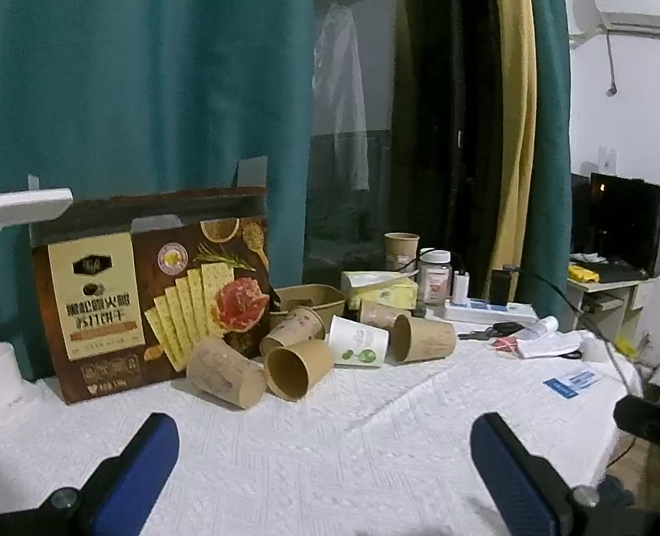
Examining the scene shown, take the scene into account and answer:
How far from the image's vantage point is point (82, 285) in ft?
1.307

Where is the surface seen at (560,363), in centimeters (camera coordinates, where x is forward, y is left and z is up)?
(53.7, -38.5, -14.9)

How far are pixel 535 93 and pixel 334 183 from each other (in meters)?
0.870

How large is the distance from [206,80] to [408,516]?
2.152 ft

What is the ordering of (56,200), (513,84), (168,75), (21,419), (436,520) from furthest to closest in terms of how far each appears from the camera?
(513,84)
(168,75)
(21,419)
(56,200)
(436,520)

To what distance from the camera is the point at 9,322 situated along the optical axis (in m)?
0.428

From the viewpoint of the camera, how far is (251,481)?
318 mm

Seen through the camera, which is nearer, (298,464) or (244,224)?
(298,464)

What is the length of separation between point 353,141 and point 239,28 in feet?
3.369

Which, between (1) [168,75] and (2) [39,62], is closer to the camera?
(2) [39,62]

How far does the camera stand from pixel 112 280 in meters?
0.422

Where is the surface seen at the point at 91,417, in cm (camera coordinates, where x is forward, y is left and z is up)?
(38.3, 30.1, -17.9)

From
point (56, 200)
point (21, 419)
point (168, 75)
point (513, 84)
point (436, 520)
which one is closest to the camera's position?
point (436, 520)

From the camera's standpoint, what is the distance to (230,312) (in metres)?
0.535

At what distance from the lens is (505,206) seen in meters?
1.070

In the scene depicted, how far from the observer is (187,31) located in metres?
0.514

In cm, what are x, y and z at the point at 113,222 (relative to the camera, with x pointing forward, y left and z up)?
(41.1, 26.2, 6.2)

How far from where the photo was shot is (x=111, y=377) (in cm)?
43.6

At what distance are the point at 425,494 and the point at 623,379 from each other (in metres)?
0.427

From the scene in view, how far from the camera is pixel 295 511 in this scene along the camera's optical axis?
0.283m

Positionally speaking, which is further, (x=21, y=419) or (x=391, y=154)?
(x=391, y=154)

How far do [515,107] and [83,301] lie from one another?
1.183 metres

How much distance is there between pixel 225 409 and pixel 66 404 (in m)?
0.230
